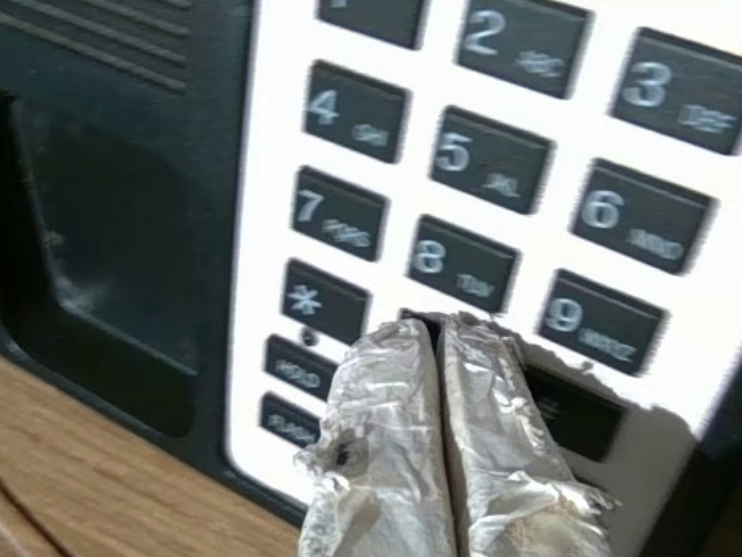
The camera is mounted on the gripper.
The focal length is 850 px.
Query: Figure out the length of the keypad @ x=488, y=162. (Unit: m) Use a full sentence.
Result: The actual length of the keypad @ x=488, y=162 is close to 0.013 m.
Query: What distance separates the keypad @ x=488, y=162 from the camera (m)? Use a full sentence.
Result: The image puts the keypad @ x=488, y=162 at a depth of 0.100 m.
